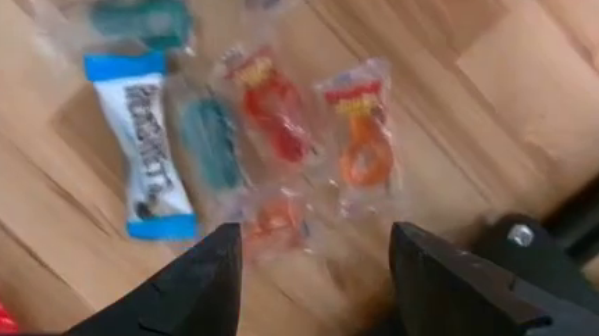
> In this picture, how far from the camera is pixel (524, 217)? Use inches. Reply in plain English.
Relative to the camera, pixel (524, 217) sits at a depth of 8.1 in.
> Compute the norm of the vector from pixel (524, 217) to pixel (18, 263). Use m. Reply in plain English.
Pixel (524, 217) and pixel (18, 263) are 0.251 m apart.
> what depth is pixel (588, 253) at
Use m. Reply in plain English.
Along the camera's viewing axis, pixel (588, 253) is 0.212 m out.
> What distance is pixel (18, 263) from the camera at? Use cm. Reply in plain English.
In camera coordinates, pixel (18, 263) has a depth of 23.0 cm.
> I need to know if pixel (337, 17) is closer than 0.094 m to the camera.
No
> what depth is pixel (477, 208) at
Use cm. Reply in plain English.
In camera coordinates, pixel (477, 208) has a depth of 22.6 cm.
